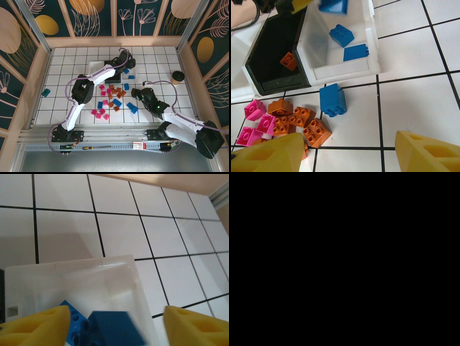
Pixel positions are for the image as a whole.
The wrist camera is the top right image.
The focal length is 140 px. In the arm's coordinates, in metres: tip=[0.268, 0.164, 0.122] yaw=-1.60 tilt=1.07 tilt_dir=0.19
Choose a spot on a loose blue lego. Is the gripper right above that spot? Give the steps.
Loose blue lego: at (332, 99)
Where the gripper would land: (381, 157)
Error right in the image ≈ -0.055 m
Error up in the image ≈ 0.077 m
Image right, in the arm's axes = (cos(yaw), sin(yaw)) = (cos(-1.60), sin(-1.60)) = (-0.029, -1.000)
Image up, in the arm's axes = (-sin(yaw), cos(yaw)) = (1.000, -0.029)
Move = error right × image right + error up × image up = -0.055 × (-0.029, -1.000) + 0.077 × (1.000, -0.029) = (0.079, 0.053) m
New position = tip + move = (0.268, 0.164) + (0.079, 0.053) = (0.347, 0.217) m
Length of the move = √(0.079² + 0.053²) = 0.095 m
Lined up (within 0.02 m)? 0.095 ≥ 0.02, so no
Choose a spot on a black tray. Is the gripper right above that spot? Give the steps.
Black tray: at (252, 58)
Where the gripper would land: (381, 157)
Error right in the image ≈ -0.207 m
Error up in the image ≈ 0.173 m
Image right, in the arm's axes = (cos(yaw), sin(yaw)) = (cos(-1.60), sin(-1.60)) = (-0.029, -1.000)
Image up, in the arm's axes = (-sin(yaw), cos(yaw)) = (1.000, -0.029)
Move = error right × image right + error up × image up = -0.207 × (-0.029, -1.000) + 0.173 × (1.000, -0.029) = (0.179, 0.202) m
New position = tip + move = (0.268, 0.164) + (0.179, 0.202) = (0.447, 0.366) m
Length of the move = √(0.179² + 0.202²) = 0.270 m
Lined up (within 0.02 m)? 0.270 ≥ 0.02, so no
